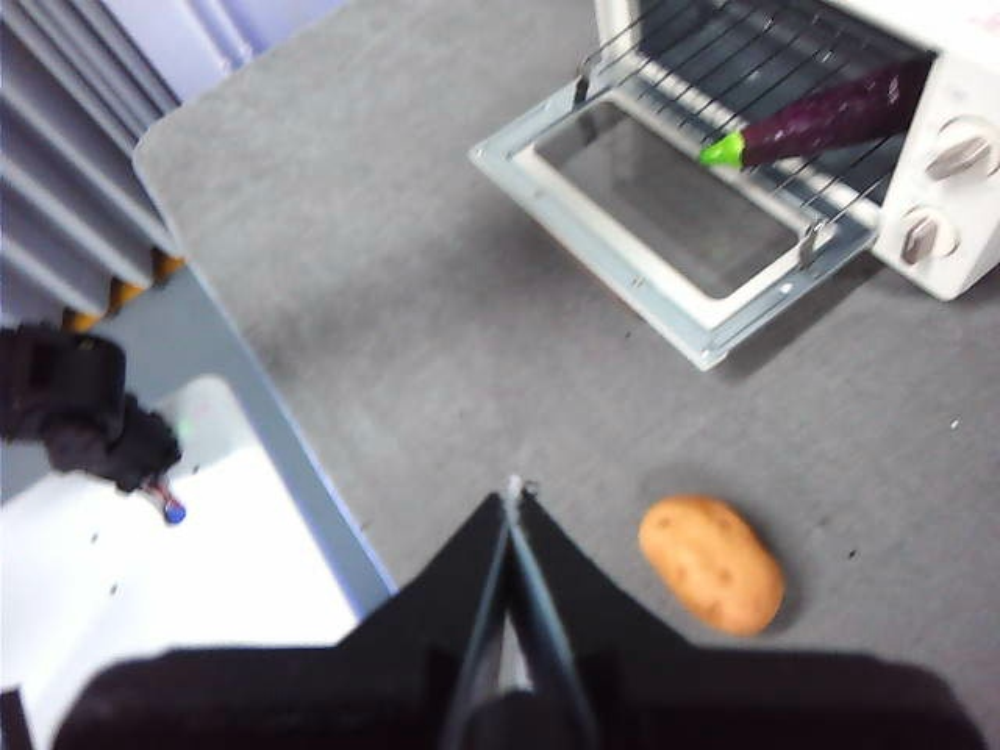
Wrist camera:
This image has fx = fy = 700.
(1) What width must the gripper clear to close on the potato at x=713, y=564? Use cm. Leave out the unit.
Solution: 6.0
